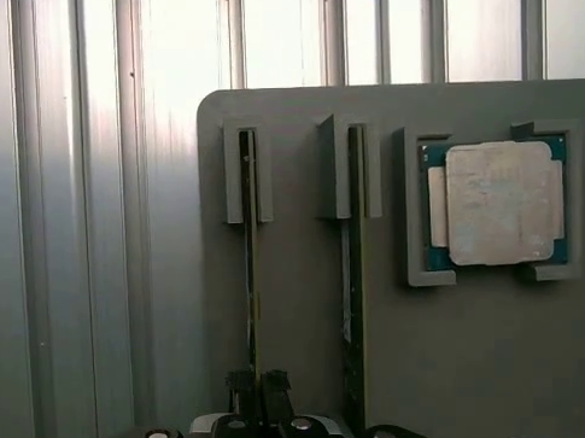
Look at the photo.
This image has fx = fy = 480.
Q: How wide is the square silver processor chip from the gripper's point of view in mm? Roughly is fine. Format: JSON
A: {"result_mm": 49}
Q: If I'm looking through this camera, how far away is the grey holder in mm? Roughly is fine. Format: JSON
A: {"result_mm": 183}
